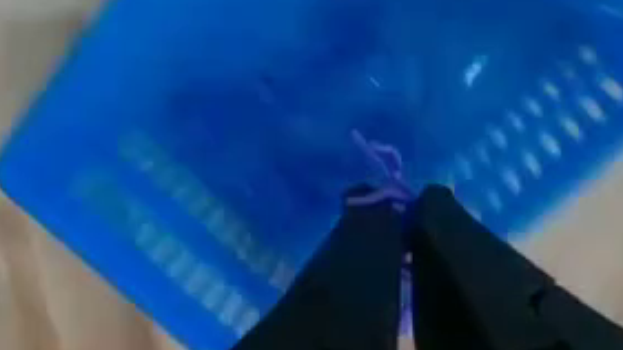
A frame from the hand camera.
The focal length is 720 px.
Find the distance between the blue basket near (289, 34) and the camera. Report lengths in centimetres. Return JSON. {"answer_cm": 22.3}
how far away is the spot at (83, 23) from the camera in this shot
Report lengths in centimetres. Return JSON. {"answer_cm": 23.8}
Is distance camera to the spot at (25, 326) smaller than 10 cm? Return JSON. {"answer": false}
